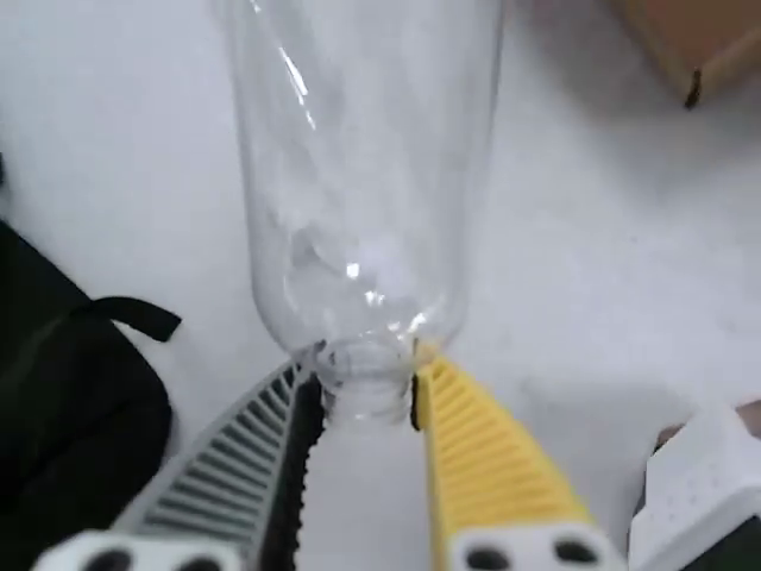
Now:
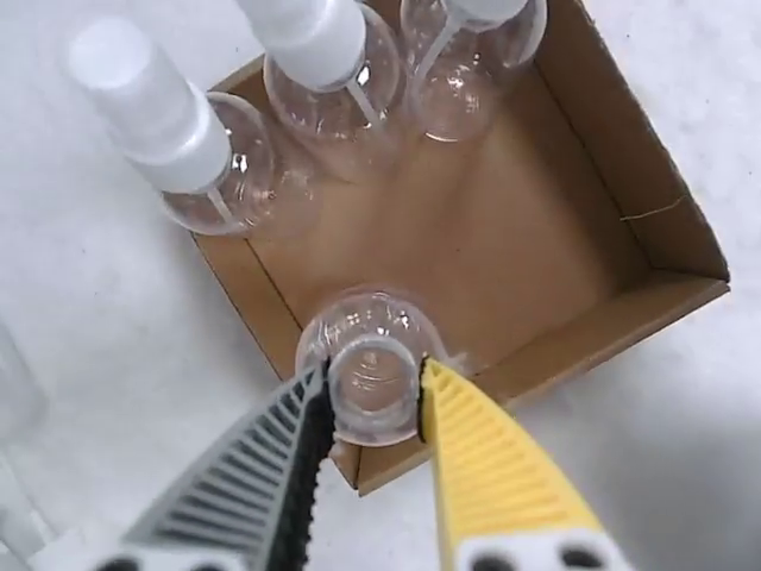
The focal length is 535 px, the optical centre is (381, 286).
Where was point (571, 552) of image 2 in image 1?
on the gripper
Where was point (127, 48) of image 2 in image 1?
out of view
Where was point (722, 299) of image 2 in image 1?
out of view
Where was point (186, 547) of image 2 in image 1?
on the gripper
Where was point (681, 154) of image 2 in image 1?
out of view
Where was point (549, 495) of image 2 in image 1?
on the gripper
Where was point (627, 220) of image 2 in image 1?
out of view
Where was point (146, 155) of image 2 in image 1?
out of view
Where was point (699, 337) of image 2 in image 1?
out of view
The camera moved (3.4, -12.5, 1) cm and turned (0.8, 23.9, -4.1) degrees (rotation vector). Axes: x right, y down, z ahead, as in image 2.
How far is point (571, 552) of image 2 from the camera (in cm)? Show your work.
In image 1: it moves with the camera, so can't triangulate
Depth ≈ 7.5 cm
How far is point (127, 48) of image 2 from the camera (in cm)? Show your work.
In image 1: out of view, so can't triangulate
Depth ≈ 10.1 cm
